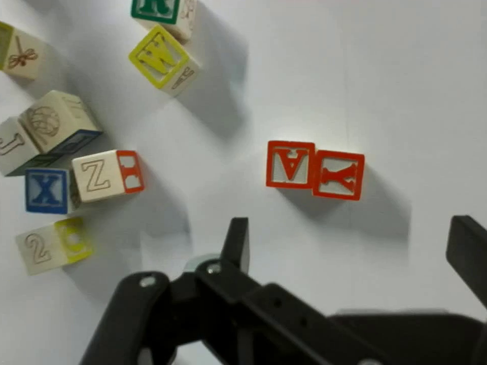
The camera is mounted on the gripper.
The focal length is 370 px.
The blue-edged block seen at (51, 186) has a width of 1.2 inches.
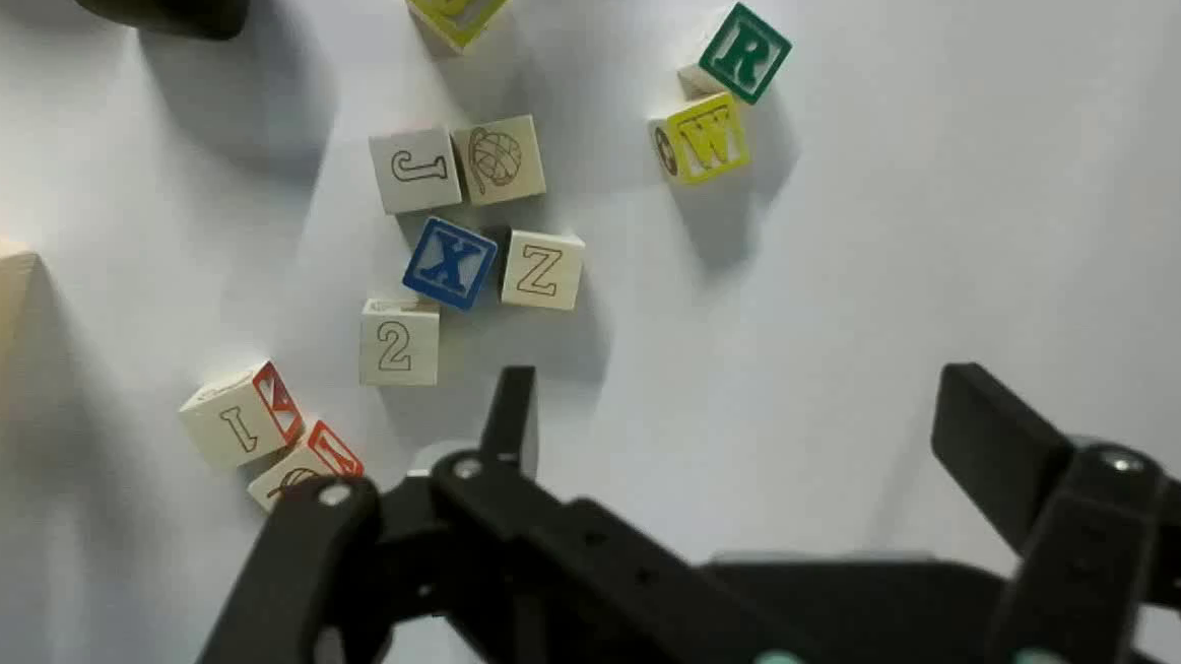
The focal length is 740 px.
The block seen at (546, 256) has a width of 1.2 inches.
